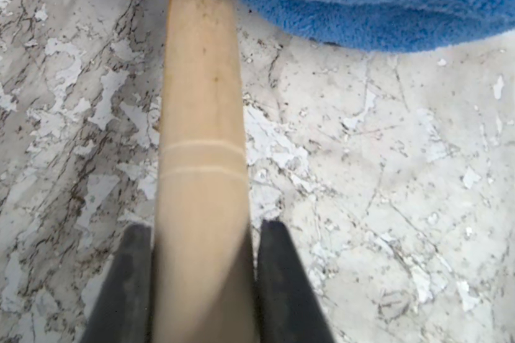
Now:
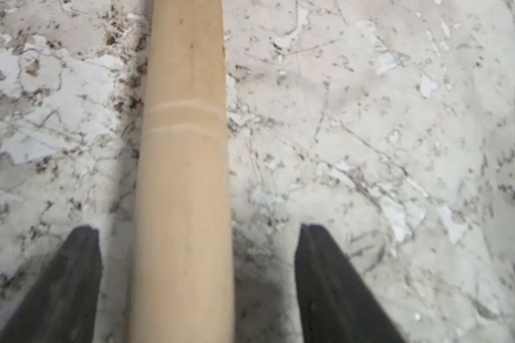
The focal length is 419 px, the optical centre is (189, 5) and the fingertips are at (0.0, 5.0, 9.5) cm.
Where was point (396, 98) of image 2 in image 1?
[440, 185]
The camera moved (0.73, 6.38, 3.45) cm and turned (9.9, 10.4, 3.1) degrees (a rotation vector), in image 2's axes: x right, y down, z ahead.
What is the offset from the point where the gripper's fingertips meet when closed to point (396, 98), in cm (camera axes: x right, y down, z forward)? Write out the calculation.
Match in image 1: (440, 185)
Lens distortion: small
With the camera's turn undone = (440, 185) rotated by (-9.9, -10.4, -3.1) degrees = (373, 244)
Shift in y = 244 - 98 = 146 px
Pixels from centre = 244 - 5 = 239 px
Depth = (focal length · move down - pixels from centre · move ahead) / shift = (419 · 6.38 - 239 · 3.45) / 146 = (2673.22 - 824.55) / 146 = 1848.67 / 146 = 12.7 cm
Right of the camera ≈ 6.2 cm
Down from the camera ≈ 2.6 cm
From the fingertips = (right, down, depth) - fingertips = (6.2, 2.6, 12.7) - (0.0, 5.0, 9.5) = (6.2, -2.4, 3.2) cm
Between the fingers? no
